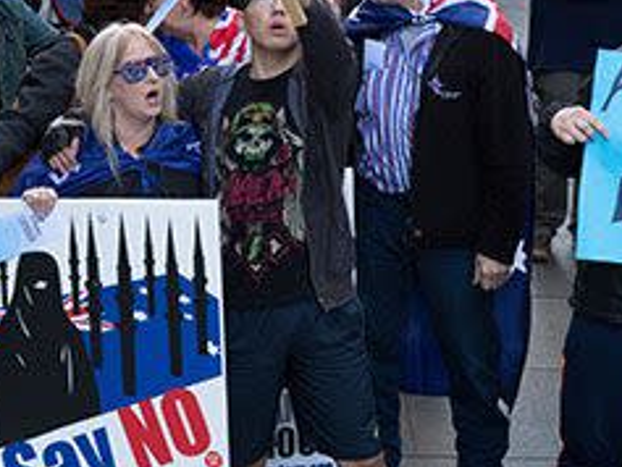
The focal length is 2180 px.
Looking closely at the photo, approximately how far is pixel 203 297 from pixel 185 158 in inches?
17.2

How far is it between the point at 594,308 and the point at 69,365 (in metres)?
1.43

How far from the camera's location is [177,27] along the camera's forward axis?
7.07 meters

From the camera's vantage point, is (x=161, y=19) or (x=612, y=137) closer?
(x=612, y=137)

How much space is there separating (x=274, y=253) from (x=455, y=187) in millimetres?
863

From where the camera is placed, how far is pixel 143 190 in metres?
6.05

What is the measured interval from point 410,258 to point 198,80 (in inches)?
39.3

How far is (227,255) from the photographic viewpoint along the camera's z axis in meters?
5.95

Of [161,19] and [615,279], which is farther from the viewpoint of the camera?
[161,19]

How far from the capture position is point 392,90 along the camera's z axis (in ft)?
21.7

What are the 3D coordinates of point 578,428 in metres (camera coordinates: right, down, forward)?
(0.73, 0.53, 5.98)

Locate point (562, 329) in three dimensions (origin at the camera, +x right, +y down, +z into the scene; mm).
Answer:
(1017, 386, 8835)

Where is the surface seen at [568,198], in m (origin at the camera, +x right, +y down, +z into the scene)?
(1.19, -0.16, 10.08)

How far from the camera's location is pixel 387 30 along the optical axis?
6640 millimetres

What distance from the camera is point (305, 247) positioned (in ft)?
19.6

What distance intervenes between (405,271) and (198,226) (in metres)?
1.22

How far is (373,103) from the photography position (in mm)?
6649

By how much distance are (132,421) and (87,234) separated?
528 mm

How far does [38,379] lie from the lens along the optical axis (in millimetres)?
5979

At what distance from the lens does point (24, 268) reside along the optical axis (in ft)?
19.5
